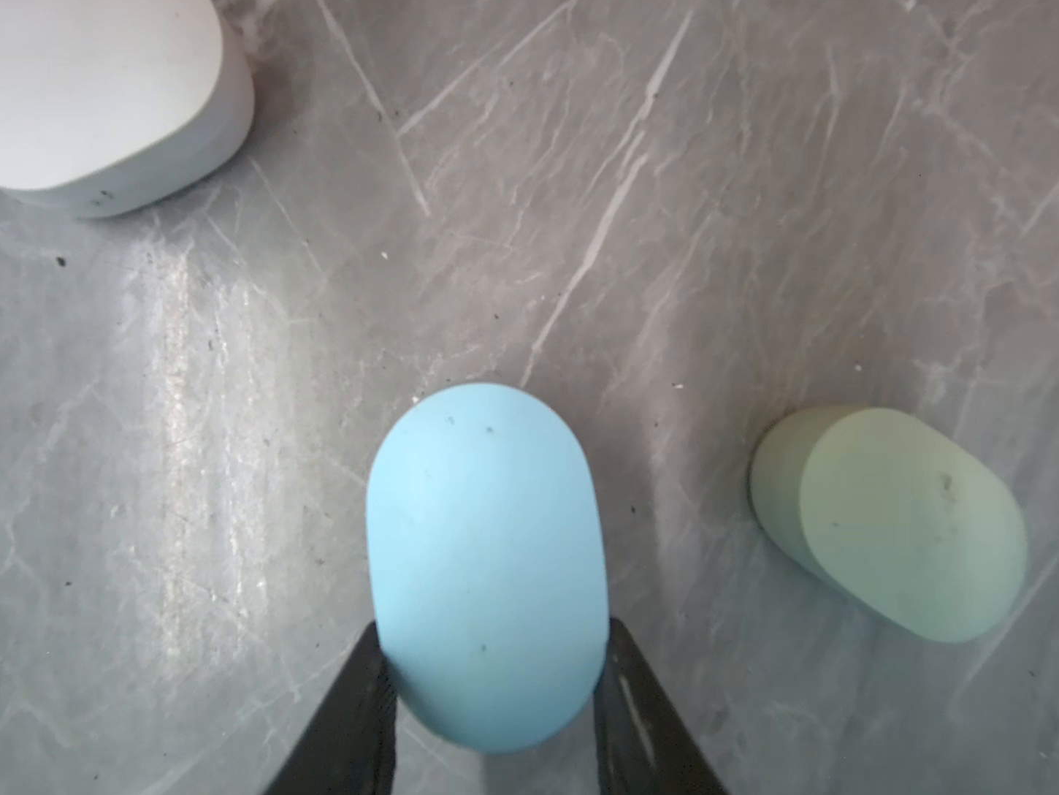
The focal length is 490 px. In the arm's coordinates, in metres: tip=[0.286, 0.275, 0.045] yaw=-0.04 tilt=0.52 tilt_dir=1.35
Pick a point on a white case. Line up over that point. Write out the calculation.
White case: pixel (87, 92)
Where the gripper would land: (492, 643)
Error right in the image ~ -0.080 m
Error up in the image ~ 0.102 m
Image right, in the arm's axes = (cos(yaw), sin(yaw)) = (cos(-0.04), sin(-0.04)) = (0.999, -0.040)
Image up, in the arm's axes = (-sin(yaw), cos(yaw)) = (0.040, 0.999)
Move = error right * image right + error up * image up = -0.080 * (0.999, -0.040) + 0.102 * (0.040, 0.999) = (-0.076, 0.105) m
New position = tip + move = (0.286, 0.275) + (-0.076, 0.105) = (0.210, 0.380) m
Length of the move = sqrt((-0.076)**2 + 0.105**2) = 0.130 m
Lined up before the move (within 0.02 m)? 0.130 >= 0.02, so no
